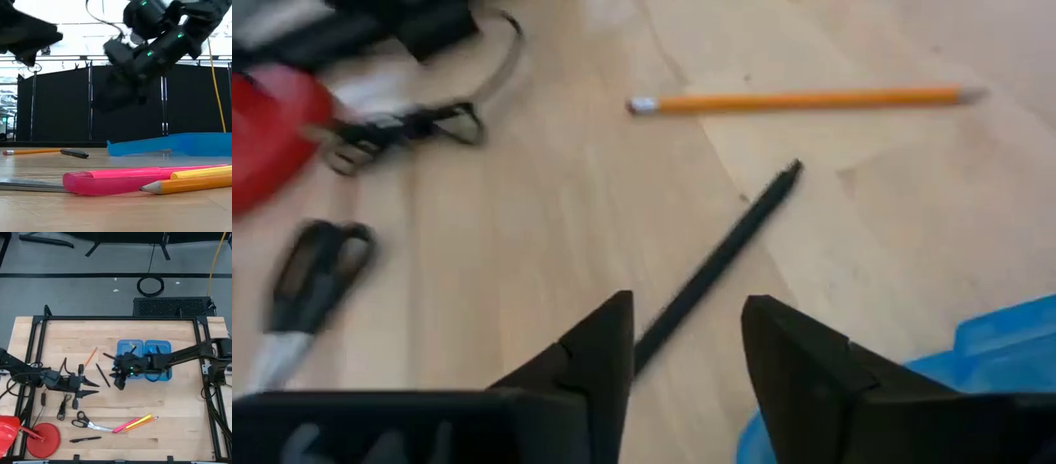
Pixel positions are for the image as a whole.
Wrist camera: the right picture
Prompt: Tell me the sideways distance I'd have to cover to line up with the black pen seen at (728, 258).
A. right 1 in B. left 1 in
Response: A

Prompt: relative position of the orange pencil seen at (797, 98) wrt fingertips in gripper coords
A. left 3 in; up 2 in; forward 6 in B. left 3 in; down 2 in; forward 6 in C. right 3 in; up 2 in; forward 6 in D. right 3 in; down 2 in; forward 6 in
Response: C

Prompt: The black pen seen at (728, 258): still ahead of the fingertips after they advance 2 in in the direction they face?
A. No B. Yes
Response: B

